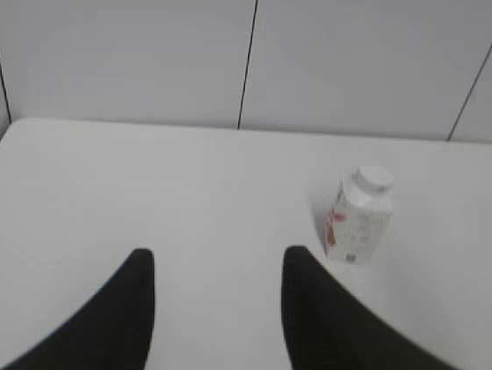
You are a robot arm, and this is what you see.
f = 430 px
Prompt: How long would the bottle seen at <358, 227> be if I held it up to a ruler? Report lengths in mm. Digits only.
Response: 111

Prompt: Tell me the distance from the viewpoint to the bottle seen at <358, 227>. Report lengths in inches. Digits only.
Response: 17.9

